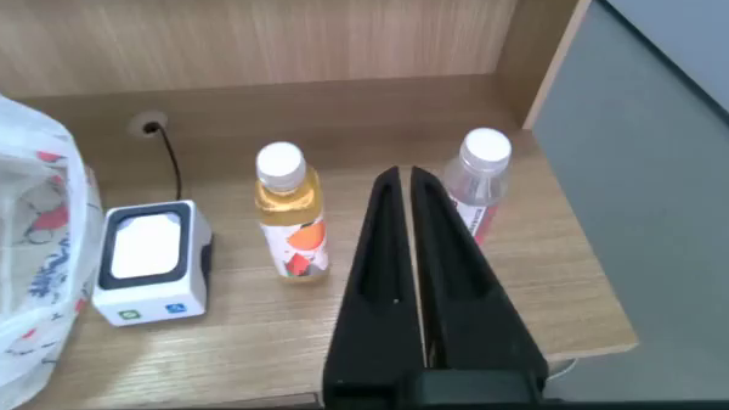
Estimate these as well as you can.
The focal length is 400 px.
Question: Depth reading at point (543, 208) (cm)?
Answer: 55.0 centimeters

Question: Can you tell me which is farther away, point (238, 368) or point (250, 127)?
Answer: point (250, 127)

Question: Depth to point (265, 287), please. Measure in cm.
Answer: 46.9 centimeters

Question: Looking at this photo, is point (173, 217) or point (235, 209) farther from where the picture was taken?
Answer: point (235, 209)

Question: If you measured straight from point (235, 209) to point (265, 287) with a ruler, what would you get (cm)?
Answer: 12.3 centimeters

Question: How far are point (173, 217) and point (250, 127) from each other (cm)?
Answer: 22.5 centimeters

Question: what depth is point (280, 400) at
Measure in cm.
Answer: 40.5 centimeters

